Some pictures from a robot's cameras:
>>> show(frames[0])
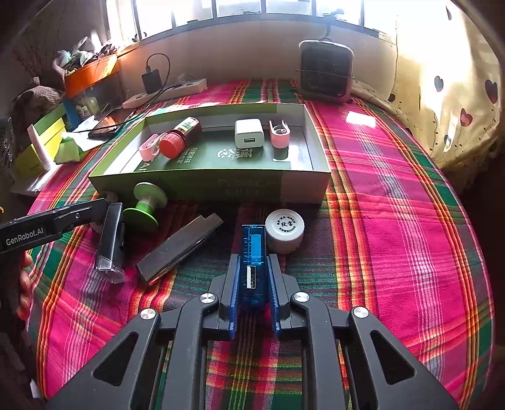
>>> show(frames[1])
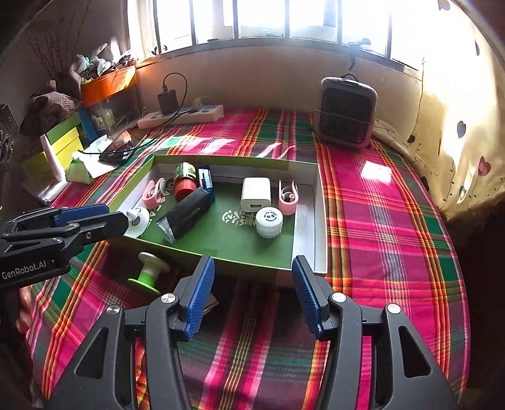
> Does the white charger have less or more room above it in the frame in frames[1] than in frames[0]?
more
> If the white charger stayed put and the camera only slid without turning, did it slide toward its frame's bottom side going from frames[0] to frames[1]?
no
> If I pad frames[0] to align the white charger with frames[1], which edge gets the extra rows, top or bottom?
top
